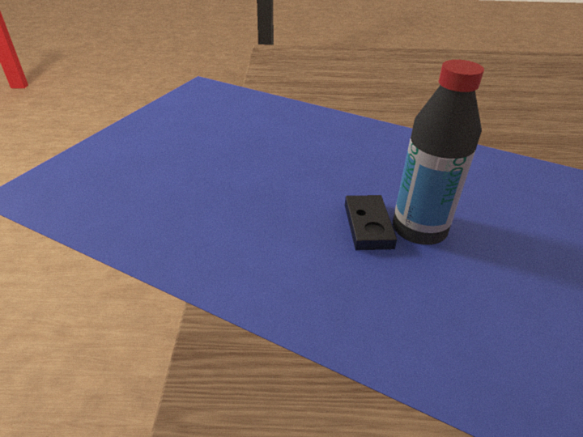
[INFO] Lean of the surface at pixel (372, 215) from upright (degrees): 90
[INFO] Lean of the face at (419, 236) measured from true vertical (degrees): 0
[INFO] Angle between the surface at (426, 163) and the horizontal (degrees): 90
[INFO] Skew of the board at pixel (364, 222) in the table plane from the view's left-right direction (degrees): 87
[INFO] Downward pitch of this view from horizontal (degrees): 40
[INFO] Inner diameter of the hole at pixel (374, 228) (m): 0.02
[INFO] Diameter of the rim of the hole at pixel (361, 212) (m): 0.01
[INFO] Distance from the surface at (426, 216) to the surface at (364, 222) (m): 0.06
